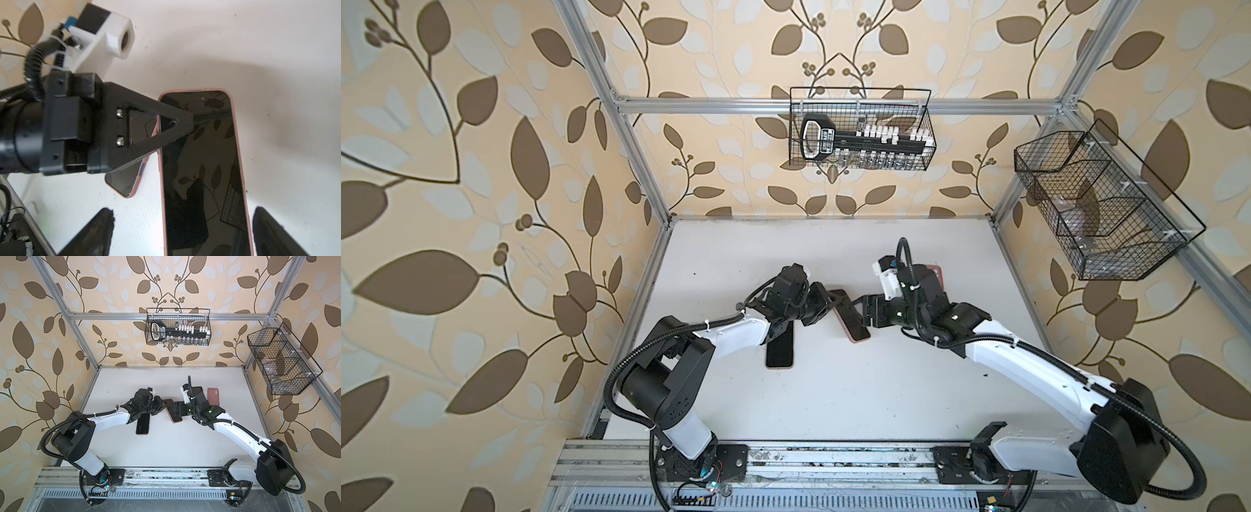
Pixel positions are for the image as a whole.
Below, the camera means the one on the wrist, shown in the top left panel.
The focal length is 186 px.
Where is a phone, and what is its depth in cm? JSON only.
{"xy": [205, 181], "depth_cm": 16.0}
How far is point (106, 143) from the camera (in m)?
0.138
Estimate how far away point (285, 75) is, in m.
0.259
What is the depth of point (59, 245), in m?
0.359
